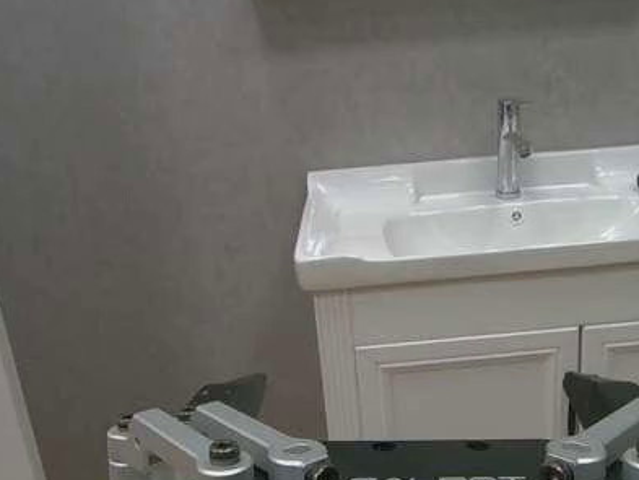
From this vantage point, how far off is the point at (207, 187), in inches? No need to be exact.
53 inches
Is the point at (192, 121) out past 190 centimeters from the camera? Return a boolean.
false
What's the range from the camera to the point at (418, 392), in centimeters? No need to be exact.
94 centimeters
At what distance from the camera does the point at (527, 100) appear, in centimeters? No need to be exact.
125 centimeters
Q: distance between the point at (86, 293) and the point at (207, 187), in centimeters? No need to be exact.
36 centimeters
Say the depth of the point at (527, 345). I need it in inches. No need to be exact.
36 inches
